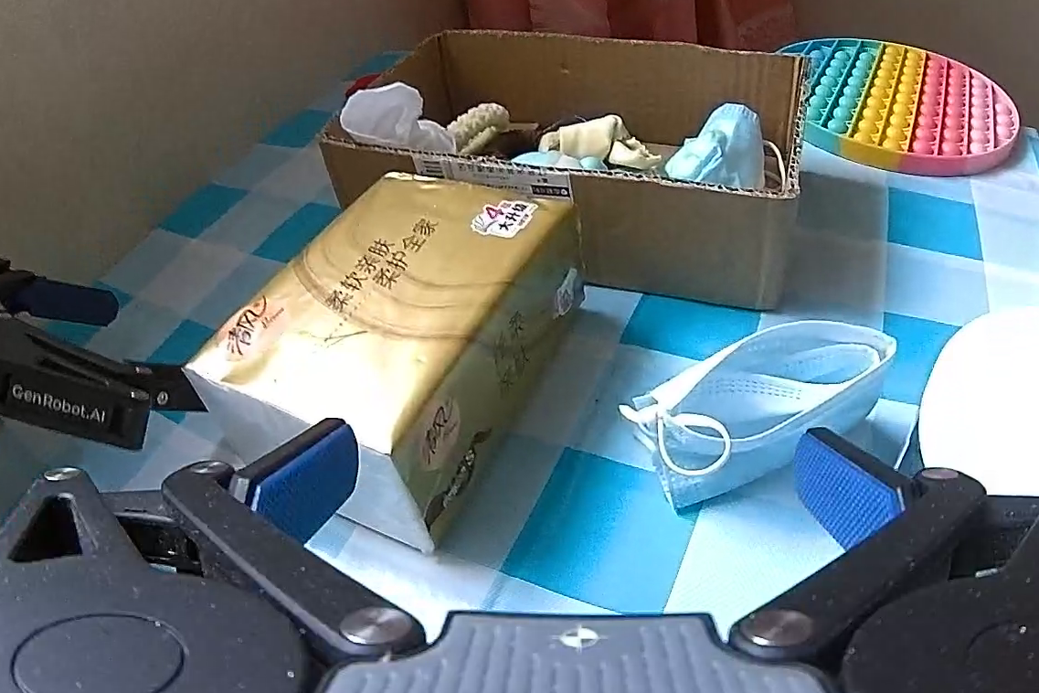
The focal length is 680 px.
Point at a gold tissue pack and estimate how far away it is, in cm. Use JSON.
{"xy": [417, 323], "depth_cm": 21.5}
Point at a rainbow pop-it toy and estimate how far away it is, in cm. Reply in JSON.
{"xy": [884, 104], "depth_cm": 42.5}
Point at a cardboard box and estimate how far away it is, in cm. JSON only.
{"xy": [711, 244], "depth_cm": 27.8}
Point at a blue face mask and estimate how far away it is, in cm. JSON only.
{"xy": [726, 154], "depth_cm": 30.9}
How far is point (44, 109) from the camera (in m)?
0.30
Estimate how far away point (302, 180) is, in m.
0.42
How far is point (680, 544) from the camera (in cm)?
21.1
